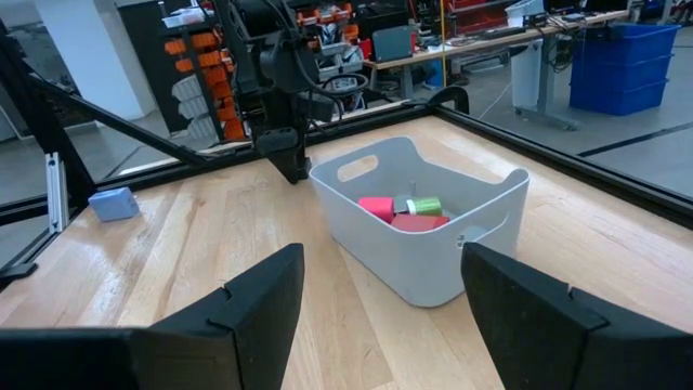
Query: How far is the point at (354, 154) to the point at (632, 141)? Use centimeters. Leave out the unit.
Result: 280.6
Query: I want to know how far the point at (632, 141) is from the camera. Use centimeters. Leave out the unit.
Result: 239.5
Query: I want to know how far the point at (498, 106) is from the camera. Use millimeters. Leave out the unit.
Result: 3607
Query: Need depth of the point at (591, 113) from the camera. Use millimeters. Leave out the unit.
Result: 2977
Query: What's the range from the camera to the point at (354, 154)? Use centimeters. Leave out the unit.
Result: 41.8
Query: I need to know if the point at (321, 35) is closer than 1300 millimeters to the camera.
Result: No.
